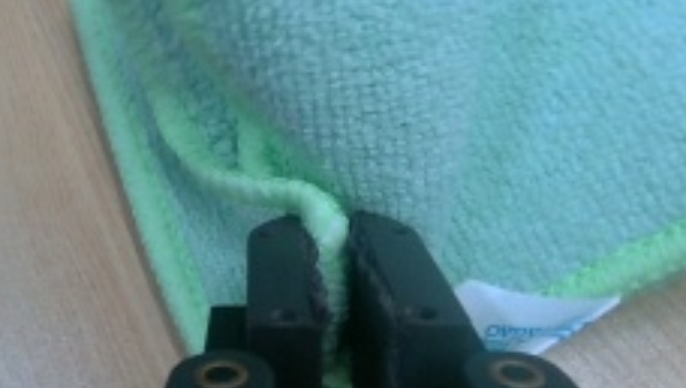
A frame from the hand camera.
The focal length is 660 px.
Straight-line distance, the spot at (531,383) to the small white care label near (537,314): 0.029 m.
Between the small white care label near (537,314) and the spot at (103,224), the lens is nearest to the small white care label near (537,314).
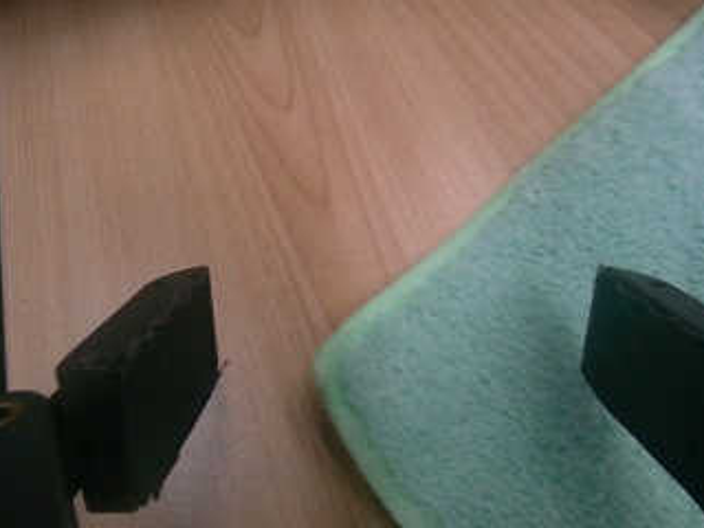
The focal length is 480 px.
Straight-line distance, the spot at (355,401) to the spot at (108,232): 0.092 m.
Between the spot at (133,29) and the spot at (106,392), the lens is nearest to the spot at (106,392).
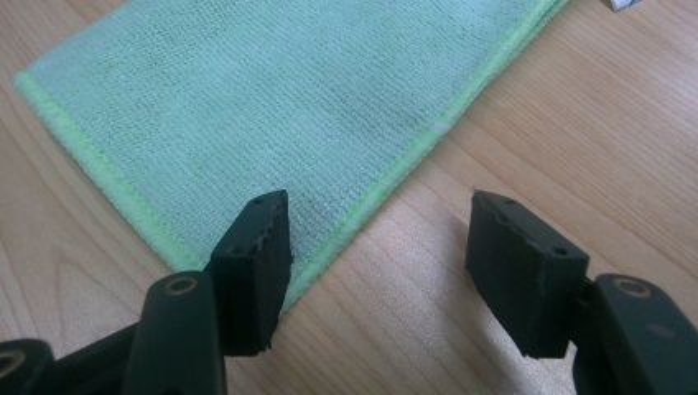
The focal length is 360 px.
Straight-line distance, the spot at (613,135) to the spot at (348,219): 0.097 m.
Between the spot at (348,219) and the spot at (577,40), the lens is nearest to the spot at (348,219).
